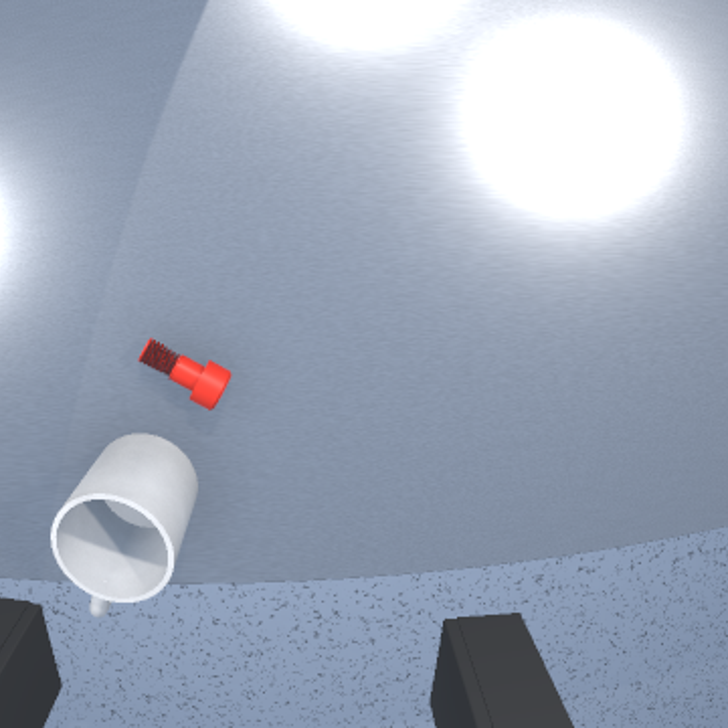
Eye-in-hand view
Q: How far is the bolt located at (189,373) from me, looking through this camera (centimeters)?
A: 33.0 centimeters
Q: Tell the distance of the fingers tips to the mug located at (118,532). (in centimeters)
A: 28.9 centimeters
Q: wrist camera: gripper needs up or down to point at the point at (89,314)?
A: Up
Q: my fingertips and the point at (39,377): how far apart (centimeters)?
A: 30.2 centimeters
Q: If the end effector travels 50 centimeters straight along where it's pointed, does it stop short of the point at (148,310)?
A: No
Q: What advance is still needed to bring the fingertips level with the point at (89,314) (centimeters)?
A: 26.1 centimeters
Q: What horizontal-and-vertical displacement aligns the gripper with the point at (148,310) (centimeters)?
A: Left by 7.8 centimeters, up by 1.3 centimeters
